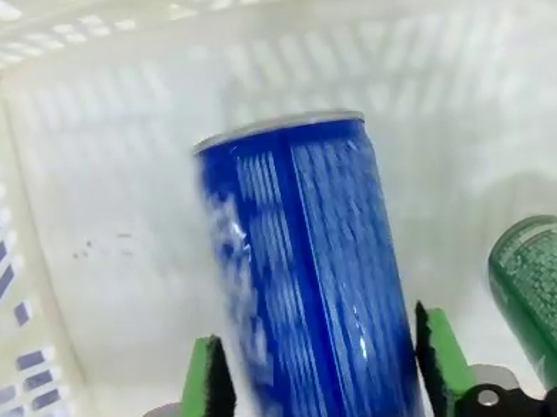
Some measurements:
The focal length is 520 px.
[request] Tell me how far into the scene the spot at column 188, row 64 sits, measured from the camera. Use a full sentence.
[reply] The distance from the camera to the spot at column 188, row 64 is 8.4 inches.
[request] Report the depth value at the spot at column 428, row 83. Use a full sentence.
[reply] The spot at column 428, row 83 appears at a camera distance of 8.1 inches.
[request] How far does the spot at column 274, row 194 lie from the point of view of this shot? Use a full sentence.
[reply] Measured from the camera, the spot at column 274, row 194 is 5.3 inches away.
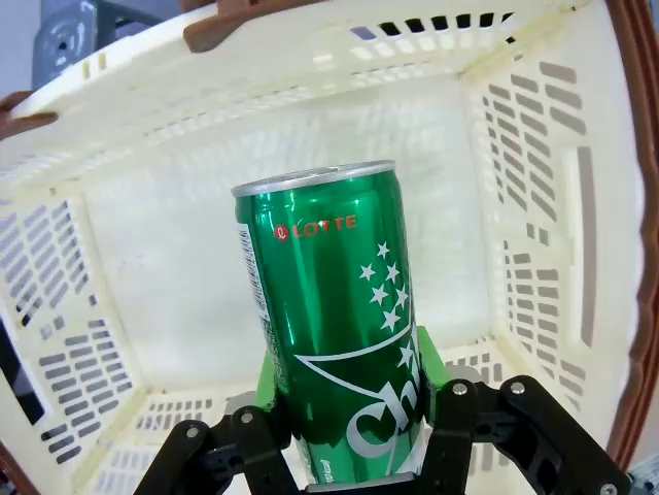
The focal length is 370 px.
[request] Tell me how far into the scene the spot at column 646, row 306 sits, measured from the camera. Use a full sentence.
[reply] The distance from the camera to the spot at column 646, row 306 is 4.2 inches.
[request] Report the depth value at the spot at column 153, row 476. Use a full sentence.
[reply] The spot at column 153, row 476 appears at a camera distance of 3.3 inches.
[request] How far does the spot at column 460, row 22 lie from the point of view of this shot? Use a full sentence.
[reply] Measured from the camera, the spot at column 460, row 22 is 5.1 inches away.
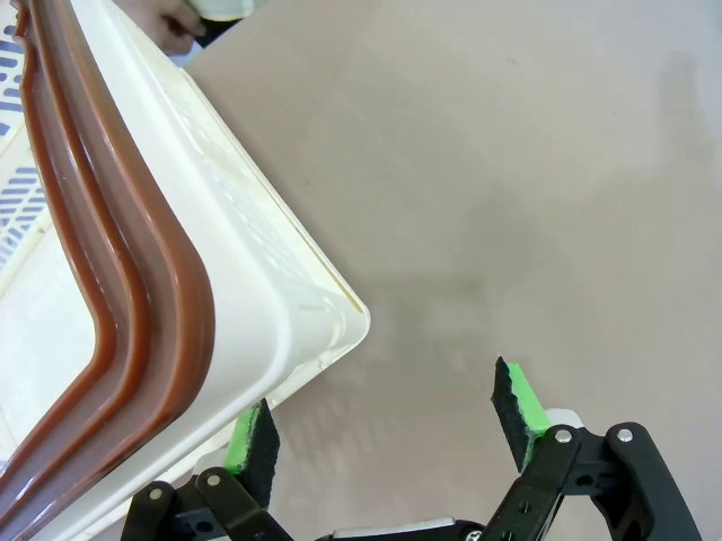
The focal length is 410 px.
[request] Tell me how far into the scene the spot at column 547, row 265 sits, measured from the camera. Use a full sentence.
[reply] The distance from the camera to the spot at column 547, row 265 is 9.2 inches.
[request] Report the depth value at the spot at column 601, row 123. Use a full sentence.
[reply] The spot at column 601, row 123 appears at a camera distance of 9.3 inches.
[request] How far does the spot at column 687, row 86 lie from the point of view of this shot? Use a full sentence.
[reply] Measured from the camera, the spot at column 687, row 86 is 8.9 inches away.
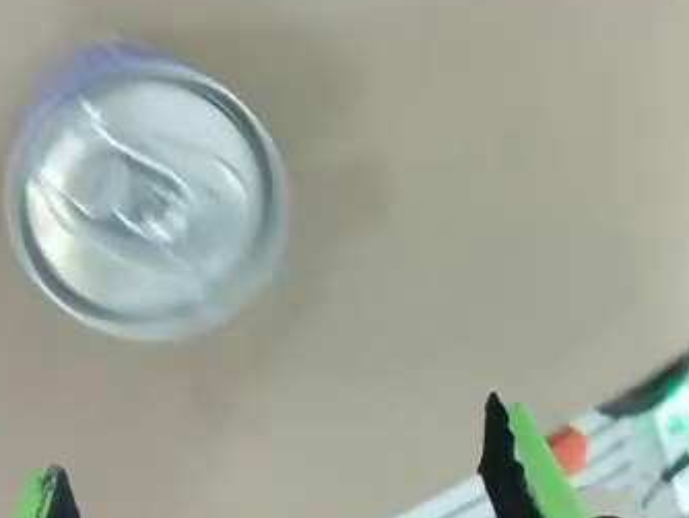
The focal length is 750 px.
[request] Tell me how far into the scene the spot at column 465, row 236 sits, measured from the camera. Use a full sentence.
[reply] The distance from the camera to the spot at column 465, row 236 is 12.8 inches.
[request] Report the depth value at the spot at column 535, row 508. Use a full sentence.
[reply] The spot at column 535, row 508 appears at a camera distance of 4.7 inches.
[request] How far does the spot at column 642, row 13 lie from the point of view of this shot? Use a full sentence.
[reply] Measured from the camera, the spot at column 642, row 13 is 12.7 inches away.
